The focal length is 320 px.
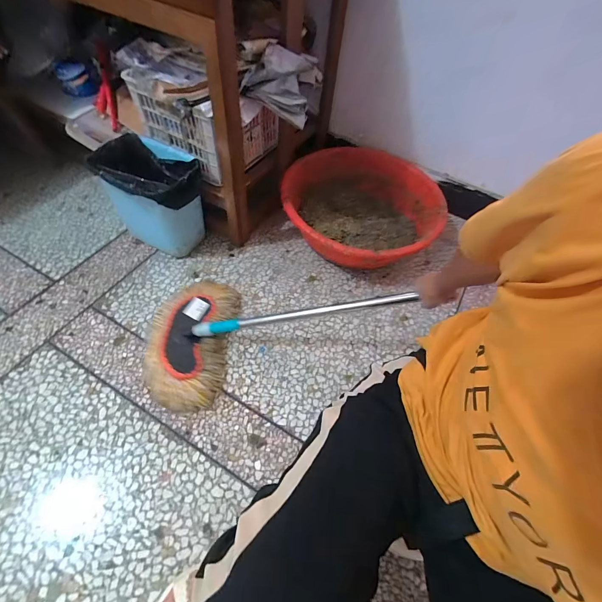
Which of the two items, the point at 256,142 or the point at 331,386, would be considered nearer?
the point at 331,386

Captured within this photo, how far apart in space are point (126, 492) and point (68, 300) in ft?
1.860

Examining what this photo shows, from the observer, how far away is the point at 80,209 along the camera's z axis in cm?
114.2

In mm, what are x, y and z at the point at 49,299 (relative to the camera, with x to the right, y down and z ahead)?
(-725, -4, 919)

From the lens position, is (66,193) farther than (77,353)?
Yes

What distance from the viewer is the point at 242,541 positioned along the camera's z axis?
29.0 centimetres

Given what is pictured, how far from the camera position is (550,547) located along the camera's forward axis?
0.753 ft

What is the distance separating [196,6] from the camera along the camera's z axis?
581 millimetres

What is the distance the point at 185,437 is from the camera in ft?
2.389

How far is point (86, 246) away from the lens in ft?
3.406

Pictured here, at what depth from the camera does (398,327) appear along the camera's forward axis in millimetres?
960

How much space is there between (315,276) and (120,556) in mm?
813

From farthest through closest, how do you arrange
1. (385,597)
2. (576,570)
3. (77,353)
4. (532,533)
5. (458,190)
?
(458,190) → (77,353) → (385,597) → (532,533) → (576,570)

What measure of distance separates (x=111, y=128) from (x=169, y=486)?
3.687ft

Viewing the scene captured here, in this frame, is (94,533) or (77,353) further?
(77,353)

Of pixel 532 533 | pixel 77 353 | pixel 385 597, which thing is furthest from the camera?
pixel 77 353

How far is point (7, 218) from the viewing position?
108.9 cm

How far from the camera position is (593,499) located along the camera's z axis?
0.188 metres

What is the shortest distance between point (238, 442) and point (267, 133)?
913 millimetres

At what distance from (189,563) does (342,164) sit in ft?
3.951

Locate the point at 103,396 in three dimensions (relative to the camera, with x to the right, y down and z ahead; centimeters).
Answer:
(-47.4, 23.0, 76.8)

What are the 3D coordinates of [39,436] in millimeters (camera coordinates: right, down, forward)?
(-581, 300, 710)

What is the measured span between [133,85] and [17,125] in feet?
2.304
